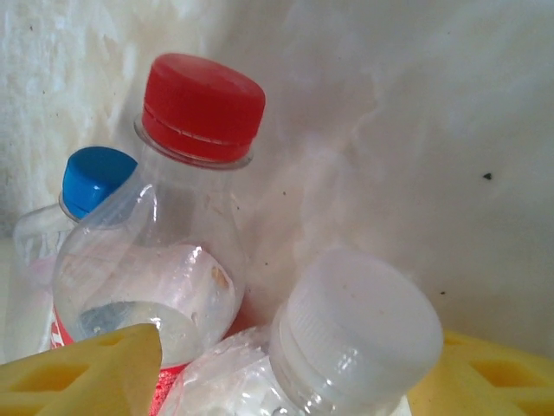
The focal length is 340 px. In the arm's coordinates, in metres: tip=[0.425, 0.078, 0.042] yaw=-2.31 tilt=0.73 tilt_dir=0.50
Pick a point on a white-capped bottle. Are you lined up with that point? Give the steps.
White-capped bottle: pixel (355, 321)
Where the gripper would land if it went straight down: (279, 340)
Gap right in the picture ≈ 0.022 m
Gap up in the picture ≈ 0.013 m
Picture right, in the arm's axes = (cos(yaw), sin(yaw)) = (cos(-2.31), sin(-2.31)) = (-0.674, -0.739)
Picture up, in the arm's axes = (-sin(yaw), cos(yaw)) = (0.739, -0.674)
Move = gap right × picture right + gap up × picture up = 0.022 × (-0.674, -0.739) + 0.013 × (0.739, -0.674) = (-0.005, -0.025) m
New position = tip + move = (0.425, 0.078) + (-0.005, -0.025) = (0.420, 0.053) m
Distance to move = √((-0.005)² + (-0.025)²) = 0.025 m
Lined up (within 0.02 m)? 0.025 ≥ 0.02, so no
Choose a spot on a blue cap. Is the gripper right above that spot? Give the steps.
Blue cap: pixel (95, 178)
Where the gripper would land if it went straight down: (279, 340)
Gap right in the picture ≈ -0.087 m
Gap up in the picture ≈ 0.038 m
Picture right, in the arm's axes = (cos(yaw), sin(yaw)) = (cos(-2.31), sin(-2.31)) = (-0.674, -0.739)
Picture up, in the arm's axes = (-sin(yaw), cos(yaw)) = (0.739, -0.674)
Move = gap right × picture right + gap up × picture up = -0.087 × (-0.674, -0.739) + 0.038 × (0.739, -0.674) = (0.087, 0.039) m
New position = tip + move = (0.425, 0.078) + (0.087, 0.039) = (0.512, 0.117) m
Distance to move = √(0.087² + 0.039²) = 0.095 m
Lined up (within 0.02 m)? 0.095 ≥ 0.02, so no
